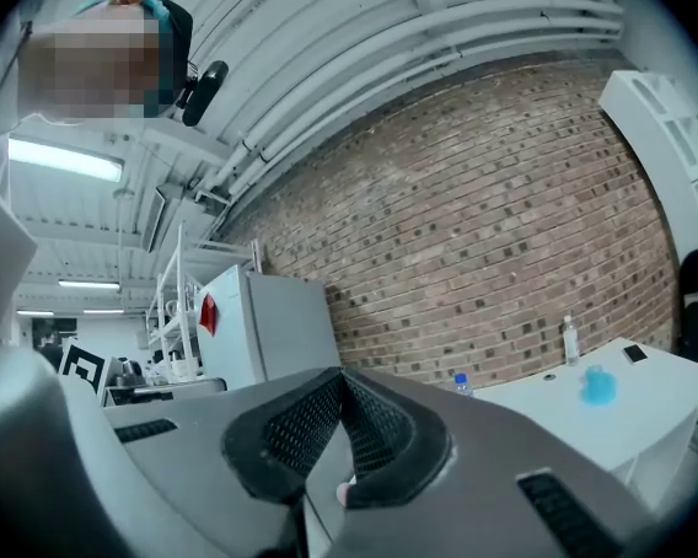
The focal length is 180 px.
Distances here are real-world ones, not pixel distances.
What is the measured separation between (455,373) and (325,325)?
2.308ft

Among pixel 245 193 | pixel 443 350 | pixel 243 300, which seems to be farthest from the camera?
pixel 245 193

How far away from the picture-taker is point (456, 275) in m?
0.810

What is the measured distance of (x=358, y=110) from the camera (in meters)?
1.057

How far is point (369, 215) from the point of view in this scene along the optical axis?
1.030 m

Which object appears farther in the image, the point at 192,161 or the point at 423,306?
the point at 192,161

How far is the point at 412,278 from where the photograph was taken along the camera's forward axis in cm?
90.8

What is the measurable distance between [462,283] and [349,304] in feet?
1.974

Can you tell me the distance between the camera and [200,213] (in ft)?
4.945

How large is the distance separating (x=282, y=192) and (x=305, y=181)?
10.07 inches

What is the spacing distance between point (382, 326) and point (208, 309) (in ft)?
2.746

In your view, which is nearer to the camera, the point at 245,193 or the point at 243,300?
the point at 243,300

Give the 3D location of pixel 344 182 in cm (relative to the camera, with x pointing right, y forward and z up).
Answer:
(-2.4, 111.9, 62.2)

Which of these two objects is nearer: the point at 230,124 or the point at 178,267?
the point at 178,267

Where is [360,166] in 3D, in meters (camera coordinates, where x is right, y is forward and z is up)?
(0.079, 1.070, 0.709)

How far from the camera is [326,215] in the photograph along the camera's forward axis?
1.171 m

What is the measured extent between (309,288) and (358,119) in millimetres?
1229

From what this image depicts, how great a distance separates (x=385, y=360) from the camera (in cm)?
94.7

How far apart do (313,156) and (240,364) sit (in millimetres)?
1432

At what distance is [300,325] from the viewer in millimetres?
822

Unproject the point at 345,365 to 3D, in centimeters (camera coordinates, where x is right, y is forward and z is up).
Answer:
(-1.5, 105.5, -51.8)

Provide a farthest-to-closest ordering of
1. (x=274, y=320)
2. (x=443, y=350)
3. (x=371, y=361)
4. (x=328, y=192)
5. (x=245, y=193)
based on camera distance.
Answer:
(x=245, y=193)
(x=328, y=192)
(x=371, y=361)
(x=443, y=350)
(x=274, y=320)

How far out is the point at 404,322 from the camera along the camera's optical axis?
914 mm
